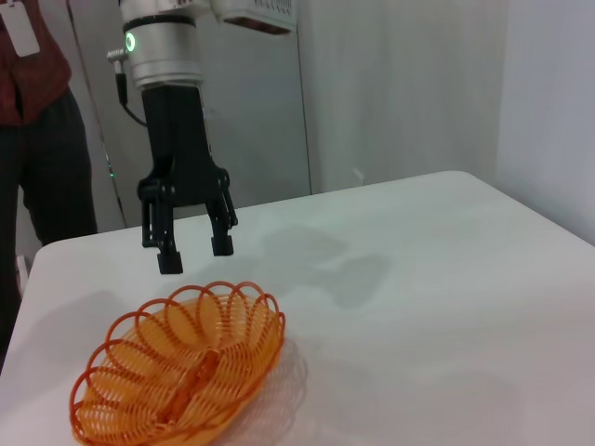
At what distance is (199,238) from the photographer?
70.9cm

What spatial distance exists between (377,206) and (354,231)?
0.081 meters

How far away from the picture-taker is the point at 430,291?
576mm

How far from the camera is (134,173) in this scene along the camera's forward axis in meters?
2.066

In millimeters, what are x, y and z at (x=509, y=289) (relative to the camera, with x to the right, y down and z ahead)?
(207, 65, 573)

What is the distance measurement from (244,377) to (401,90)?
99.7cm

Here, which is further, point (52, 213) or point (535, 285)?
point (52, 213)

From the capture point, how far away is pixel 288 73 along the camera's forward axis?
6.644 ft

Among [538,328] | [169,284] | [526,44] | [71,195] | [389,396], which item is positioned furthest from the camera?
[71,195]

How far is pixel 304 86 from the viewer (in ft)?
6.754

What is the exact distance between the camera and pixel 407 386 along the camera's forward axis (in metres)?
0.453

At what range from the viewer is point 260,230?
71.9cm

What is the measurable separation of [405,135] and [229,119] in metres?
0.910

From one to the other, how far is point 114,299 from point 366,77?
1062mm

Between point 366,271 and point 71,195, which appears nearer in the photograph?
point 366,271

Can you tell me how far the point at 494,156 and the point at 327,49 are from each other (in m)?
0.995

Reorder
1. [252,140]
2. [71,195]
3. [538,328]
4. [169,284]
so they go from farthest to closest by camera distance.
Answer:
[252,140]
[71,195]
[169,284]
[538,328]

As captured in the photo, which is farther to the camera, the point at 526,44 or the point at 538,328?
the point at 526,44

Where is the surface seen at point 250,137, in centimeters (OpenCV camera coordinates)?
(-19.8, -32.8, 209.6)

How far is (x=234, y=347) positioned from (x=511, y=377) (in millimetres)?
225

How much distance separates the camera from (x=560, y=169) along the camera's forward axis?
0.703 meters

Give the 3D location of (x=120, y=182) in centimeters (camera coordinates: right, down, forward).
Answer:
(-67.1, -15.5, 207.1)

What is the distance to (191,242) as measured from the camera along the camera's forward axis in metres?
0.699
